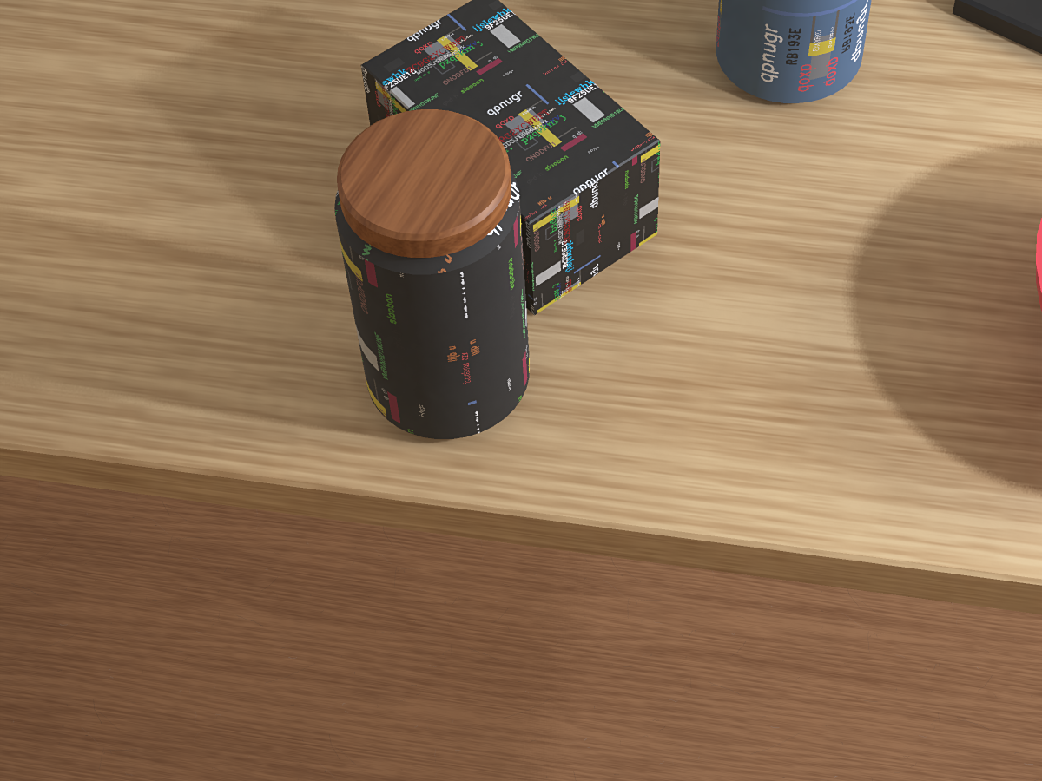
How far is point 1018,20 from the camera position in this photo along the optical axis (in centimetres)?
99.0

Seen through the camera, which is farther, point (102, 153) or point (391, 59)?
point (102, 153)

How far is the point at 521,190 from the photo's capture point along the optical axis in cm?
86.4

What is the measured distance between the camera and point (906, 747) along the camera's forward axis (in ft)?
5.451

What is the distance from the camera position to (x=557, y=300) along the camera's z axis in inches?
36.06

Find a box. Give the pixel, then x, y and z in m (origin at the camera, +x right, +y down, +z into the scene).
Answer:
[543, 134], at (0.010, -0.121, 0.883)

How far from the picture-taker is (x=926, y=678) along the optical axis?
1.699m

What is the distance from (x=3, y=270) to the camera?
37.02 inches

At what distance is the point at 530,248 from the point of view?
86.8 centimetres

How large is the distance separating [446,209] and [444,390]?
10.6cm

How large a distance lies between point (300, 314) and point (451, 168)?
0.581 feet

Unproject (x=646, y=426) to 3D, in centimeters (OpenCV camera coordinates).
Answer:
(5.8, 1.7, 87.2)

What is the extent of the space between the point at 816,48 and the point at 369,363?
28.8 cm

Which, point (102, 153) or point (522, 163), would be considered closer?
point (522, 163)

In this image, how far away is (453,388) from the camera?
832 mm

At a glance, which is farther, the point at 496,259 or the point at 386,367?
the point at 386,367

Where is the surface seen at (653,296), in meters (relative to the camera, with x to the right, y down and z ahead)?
(0.065, -0.046, 0.915)

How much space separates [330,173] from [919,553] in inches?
14.14
